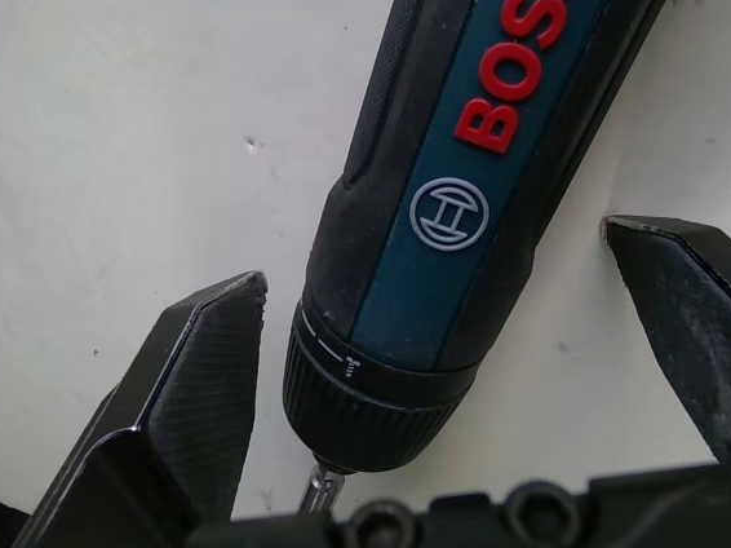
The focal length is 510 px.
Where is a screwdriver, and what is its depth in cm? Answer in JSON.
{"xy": [517, 30], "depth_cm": 6.9}
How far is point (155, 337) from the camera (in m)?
0.074
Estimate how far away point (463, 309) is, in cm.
8.7
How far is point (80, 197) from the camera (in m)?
0.126
